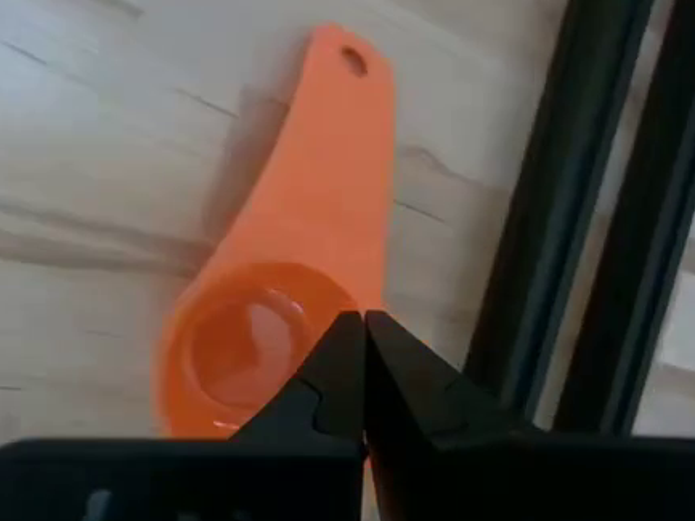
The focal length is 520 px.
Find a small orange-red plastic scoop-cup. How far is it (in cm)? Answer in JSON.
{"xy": [291, 273], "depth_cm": 13.8}
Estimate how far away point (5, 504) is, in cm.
3.4
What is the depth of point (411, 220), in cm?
17.7
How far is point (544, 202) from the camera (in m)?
0.19
